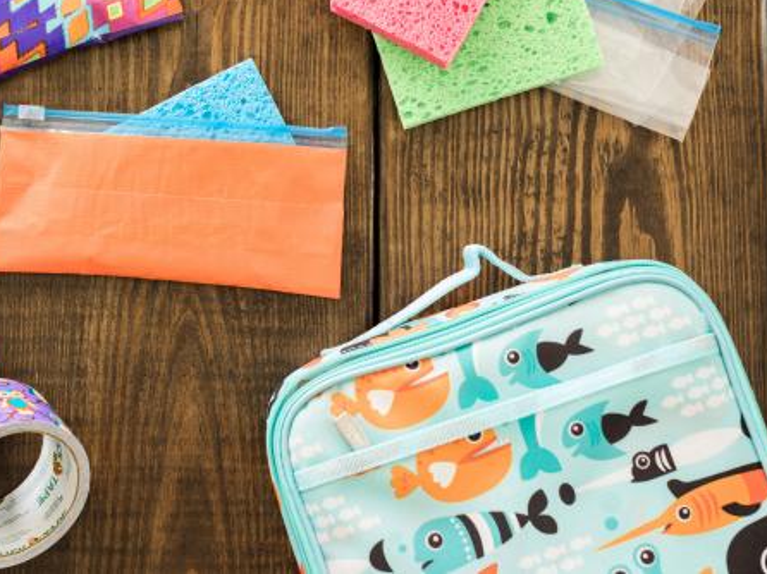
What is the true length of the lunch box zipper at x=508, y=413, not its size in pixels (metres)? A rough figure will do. 0.20 m
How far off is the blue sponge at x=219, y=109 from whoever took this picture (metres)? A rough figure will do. 0.75 m
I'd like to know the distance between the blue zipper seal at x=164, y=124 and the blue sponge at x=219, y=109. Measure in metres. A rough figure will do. 0.03 m
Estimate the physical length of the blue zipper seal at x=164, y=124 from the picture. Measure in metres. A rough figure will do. 0.17 m
